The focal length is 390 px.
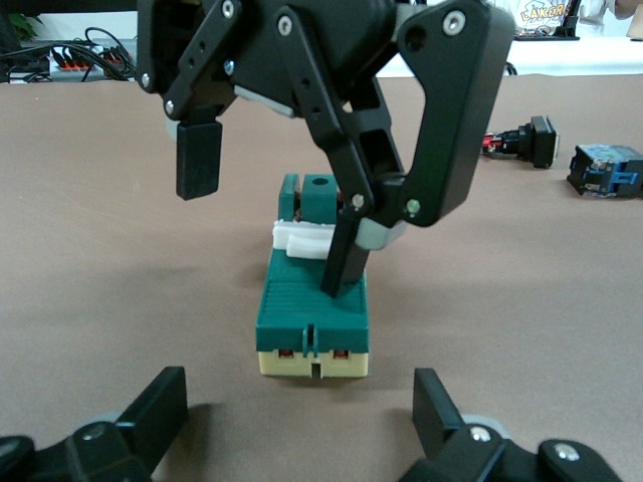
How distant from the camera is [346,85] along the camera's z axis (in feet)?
0.423

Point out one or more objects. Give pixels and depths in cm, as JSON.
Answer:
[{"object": "white lever", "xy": [302, 240], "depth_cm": 16.2}, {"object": "switch", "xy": [313, 312], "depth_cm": 14.9}]

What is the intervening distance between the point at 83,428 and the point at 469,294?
173 millimetres

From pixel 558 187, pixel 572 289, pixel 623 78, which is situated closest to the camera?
pixel 572 289

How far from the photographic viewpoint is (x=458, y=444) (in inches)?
4.01

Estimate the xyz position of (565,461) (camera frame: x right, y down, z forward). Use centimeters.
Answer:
(5.8, 5.2, 9.3)

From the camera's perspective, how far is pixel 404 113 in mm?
487

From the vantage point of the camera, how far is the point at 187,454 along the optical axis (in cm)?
13.3

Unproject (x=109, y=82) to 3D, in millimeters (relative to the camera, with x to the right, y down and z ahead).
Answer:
(-374, -282, 669)

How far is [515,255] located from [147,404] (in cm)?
20.7

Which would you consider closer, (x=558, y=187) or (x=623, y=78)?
(x=558, y=187)

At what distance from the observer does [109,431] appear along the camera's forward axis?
0.351 feet

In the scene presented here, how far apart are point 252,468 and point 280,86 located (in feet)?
0.431

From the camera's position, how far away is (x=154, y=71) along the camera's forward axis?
0.537ft

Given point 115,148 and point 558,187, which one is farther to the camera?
point 115,148

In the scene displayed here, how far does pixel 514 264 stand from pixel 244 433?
172 mm

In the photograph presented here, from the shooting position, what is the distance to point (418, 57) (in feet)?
0.359

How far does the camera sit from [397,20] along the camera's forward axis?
115 millimetres
